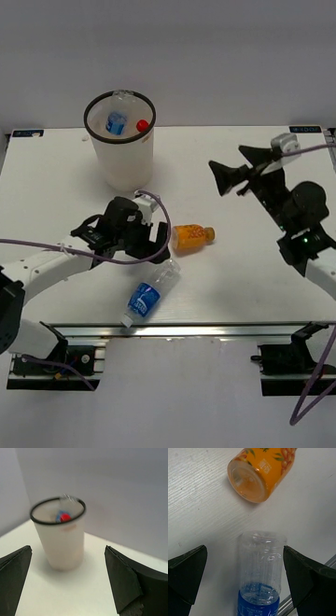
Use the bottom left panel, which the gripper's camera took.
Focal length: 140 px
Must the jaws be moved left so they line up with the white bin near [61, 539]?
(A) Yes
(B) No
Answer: (A) Yes
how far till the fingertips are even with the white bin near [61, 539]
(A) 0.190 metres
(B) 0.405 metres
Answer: (A) 0.190 metres
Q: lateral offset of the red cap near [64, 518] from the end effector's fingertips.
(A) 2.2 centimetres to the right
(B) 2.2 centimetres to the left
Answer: (B) 2.2 centimetres to the left
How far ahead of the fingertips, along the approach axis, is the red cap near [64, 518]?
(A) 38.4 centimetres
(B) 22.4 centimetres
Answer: (B) 22.4 centimetres
